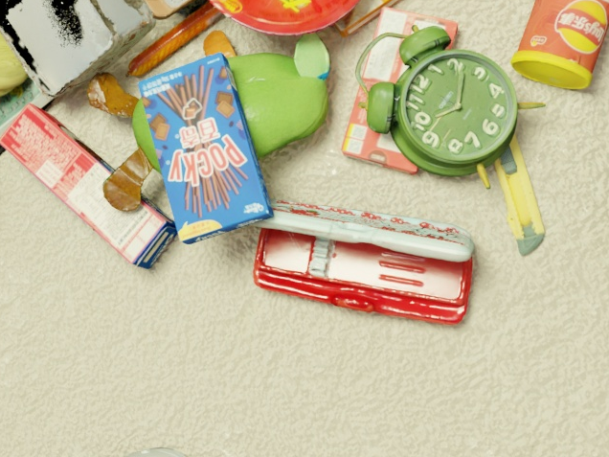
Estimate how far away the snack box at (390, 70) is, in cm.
85.1
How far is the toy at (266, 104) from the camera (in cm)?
86.3
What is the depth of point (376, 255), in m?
0.75
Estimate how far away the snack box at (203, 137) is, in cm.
79.4
